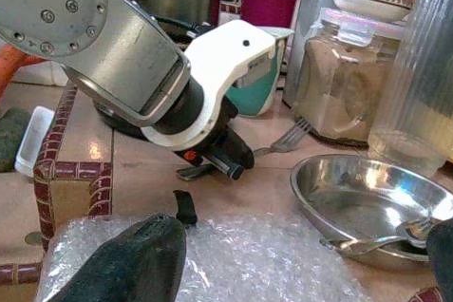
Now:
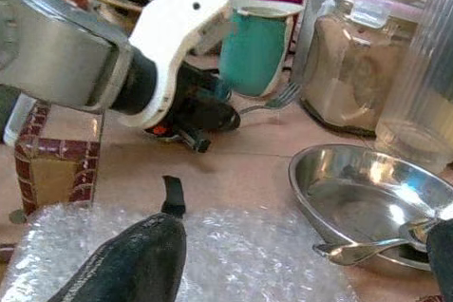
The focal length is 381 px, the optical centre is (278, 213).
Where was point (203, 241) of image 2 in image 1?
[217, 245]
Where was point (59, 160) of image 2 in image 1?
[75, 181]
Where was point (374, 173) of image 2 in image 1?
[370, 179]
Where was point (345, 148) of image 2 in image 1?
[341, 157]
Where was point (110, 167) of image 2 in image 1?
[124, 186]
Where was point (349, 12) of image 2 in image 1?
[336, 33]
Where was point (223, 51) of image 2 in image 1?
hidden
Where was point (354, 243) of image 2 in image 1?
[355, 240]
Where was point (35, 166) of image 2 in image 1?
[53, 188]
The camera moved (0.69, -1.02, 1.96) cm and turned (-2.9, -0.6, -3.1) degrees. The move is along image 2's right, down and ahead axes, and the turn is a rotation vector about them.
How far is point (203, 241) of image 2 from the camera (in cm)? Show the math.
Match in image 1: (217, 245)
Lens distortion: small
With the camera's turn undone = (217, 245) rotated by (2.9, 0.6, 3.1) degrees = (220, 222)
Disparity in y = 222 - 241 = -19 px
Pixels from centre = 222 - 213 = 9 px
Depth = (focal length · move down - pixels from centre · move ahead) / disparity = (381 · (-1.02) - 9 · 1.96) / (-19) = (-388.62 - 17.64) / (-19) = -406.26 / (-19) = 21.4 cm
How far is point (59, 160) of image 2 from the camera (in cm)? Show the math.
Match in image 1: (75, 181)
Lens distortion: small
With the camera's turn undone = (75, 181) rotated by (2.9, 0.6, 3.1) degrees = (81, 151)
Disparity in x = 81 - 59 = 22 px
Pixels from centre = 81 - 278 = -197 px
Depth = (focal length · move right - pixels from centre · move ahead) / disparity = (381 · 0.69 - (-197) · 1.96) / 22 = (262.89 - (-386.12)) / 22 = 649.01 / 22 = 29.5 cm
